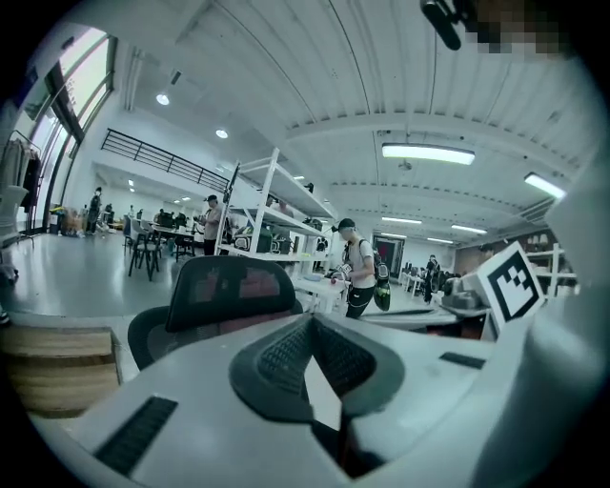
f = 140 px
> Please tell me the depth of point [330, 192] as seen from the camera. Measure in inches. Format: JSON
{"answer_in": 143.4}
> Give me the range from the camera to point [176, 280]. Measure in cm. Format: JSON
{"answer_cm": 21.5}
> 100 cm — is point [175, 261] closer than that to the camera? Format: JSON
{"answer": false}
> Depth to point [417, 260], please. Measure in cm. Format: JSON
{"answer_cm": 508.4}
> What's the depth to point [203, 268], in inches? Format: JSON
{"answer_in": 11.2}
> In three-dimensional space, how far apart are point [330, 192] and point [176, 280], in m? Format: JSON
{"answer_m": 3.808}
